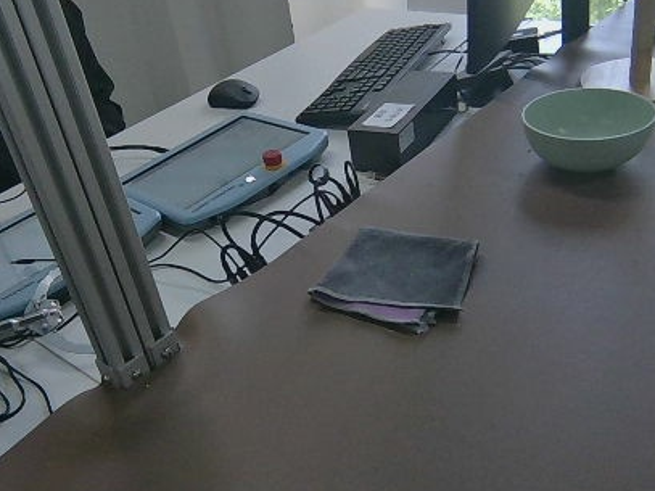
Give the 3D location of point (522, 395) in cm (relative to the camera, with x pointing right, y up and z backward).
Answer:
(14.3, -11.0, -55.8)

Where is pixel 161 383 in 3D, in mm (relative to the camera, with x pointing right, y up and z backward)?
(-139, -116, -620)

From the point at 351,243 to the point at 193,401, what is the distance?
0.237m

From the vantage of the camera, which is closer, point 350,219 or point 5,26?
point 5,26

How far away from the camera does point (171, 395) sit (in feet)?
1.992

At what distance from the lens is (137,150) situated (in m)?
1.294

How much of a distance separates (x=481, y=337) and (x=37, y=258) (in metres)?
0.651

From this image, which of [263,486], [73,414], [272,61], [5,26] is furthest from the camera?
[272,61]

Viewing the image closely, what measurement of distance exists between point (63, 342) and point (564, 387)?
0.580m

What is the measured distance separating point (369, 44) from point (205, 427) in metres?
1.192

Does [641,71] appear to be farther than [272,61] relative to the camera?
No

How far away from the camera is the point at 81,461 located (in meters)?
0.557

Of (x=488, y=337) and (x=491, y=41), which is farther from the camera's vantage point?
(x=491, y=41)

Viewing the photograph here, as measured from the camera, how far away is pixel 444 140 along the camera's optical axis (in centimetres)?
93.6

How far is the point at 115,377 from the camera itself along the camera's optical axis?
613 millimetres

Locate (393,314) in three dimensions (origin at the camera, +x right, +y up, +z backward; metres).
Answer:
(0.057, -0.060, -0.651)

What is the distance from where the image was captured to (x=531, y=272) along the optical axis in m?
0.682

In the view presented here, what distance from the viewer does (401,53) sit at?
56.84 inches

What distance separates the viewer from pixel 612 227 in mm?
726

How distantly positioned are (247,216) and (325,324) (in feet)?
1.409

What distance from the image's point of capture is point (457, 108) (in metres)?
1.229

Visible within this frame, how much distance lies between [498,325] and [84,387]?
1.473ft

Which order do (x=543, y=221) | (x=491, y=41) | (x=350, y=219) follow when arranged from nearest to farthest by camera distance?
(x=543, y=221) < (x=350, y=219) < (x=491, y=41)
